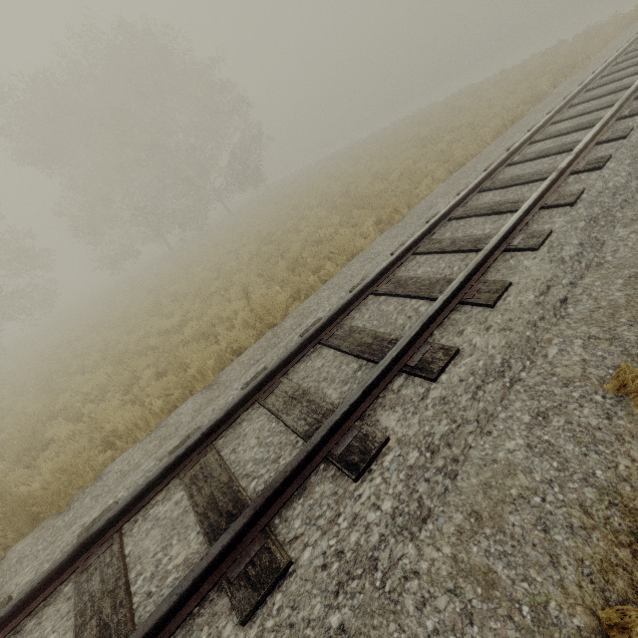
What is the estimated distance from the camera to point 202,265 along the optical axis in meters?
17.1

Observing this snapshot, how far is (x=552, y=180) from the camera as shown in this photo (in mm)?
5082

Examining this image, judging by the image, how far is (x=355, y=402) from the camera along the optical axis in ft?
10.4

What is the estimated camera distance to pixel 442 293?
4.25 metres

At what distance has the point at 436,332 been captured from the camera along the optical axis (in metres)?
3.77

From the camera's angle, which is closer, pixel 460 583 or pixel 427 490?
pixel 460 583

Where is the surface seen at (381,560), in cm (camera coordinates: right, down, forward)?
(44, 171, 226)

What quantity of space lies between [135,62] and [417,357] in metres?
31.8

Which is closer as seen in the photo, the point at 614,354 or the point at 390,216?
the point at 614,354

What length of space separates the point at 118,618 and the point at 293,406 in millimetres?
2292

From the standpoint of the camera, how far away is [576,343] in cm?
298

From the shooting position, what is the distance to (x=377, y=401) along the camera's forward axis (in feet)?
10.9

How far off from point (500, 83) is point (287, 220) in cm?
1625

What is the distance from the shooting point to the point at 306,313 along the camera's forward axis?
6.16 metres

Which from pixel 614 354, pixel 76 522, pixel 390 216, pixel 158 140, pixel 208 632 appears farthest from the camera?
pixel 158 140

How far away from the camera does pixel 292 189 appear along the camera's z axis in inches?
977

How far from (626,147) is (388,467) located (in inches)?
262

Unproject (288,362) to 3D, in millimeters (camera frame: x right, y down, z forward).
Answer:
(-431, 614, 4520)

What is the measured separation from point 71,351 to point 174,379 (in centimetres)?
1153

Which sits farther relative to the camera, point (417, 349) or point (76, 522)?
point (76, 522)

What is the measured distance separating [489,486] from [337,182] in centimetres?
1742

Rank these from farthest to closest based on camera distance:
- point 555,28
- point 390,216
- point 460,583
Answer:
1. point 555,28
2. point 390,216
3. point 460,583
